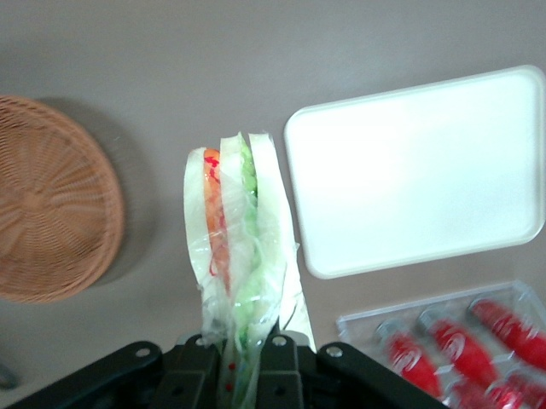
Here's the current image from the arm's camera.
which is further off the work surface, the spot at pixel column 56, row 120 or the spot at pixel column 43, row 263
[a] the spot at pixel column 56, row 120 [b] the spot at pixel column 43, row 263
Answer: [a] the spot at pixel column 56, row 120
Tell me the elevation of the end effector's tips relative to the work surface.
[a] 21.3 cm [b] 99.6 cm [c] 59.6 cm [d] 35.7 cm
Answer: [d] 35.7 cm
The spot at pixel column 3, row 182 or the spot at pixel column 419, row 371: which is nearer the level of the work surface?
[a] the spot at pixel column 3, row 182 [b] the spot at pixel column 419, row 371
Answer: [a] the spot at pixel column 3, row 182
